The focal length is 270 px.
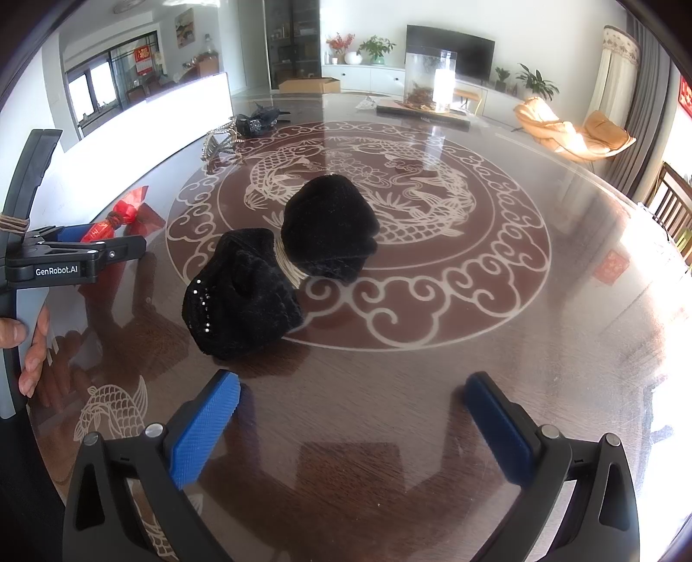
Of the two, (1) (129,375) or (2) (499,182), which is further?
(2) (499,182)

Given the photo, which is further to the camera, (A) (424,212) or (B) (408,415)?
(A) (424,212)

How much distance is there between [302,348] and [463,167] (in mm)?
249

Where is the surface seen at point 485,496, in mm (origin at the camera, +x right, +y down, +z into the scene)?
(59, 88, 81)

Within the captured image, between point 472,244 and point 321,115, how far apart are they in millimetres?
338

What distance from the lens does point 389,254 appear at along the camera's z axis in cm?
16.3

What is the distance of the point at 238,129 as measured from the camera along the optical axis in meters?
0.28

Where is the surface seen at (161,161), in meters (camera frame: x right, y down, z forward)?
(-0.288, -0.207, 0.289)

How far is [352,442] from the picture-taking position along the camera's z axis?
0.10m

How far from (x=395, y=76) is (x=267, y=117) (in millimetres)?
2654

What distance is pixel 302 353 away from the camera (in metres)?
0.12

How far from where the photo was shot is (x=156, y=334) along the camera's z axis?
5.03 inches

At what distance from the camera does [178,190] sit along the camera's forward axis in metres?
0.23

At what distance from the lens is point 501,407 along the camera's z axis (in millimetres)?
77

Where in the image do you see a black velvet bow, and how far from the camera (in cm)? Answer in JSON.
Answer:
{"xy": [276, 270], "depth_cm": 10.6}

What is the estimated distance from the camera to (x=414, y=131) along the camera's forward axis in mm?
308

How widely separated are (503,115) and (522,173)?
2479 millimetres

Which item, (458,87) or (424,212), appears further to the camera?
(458,87)
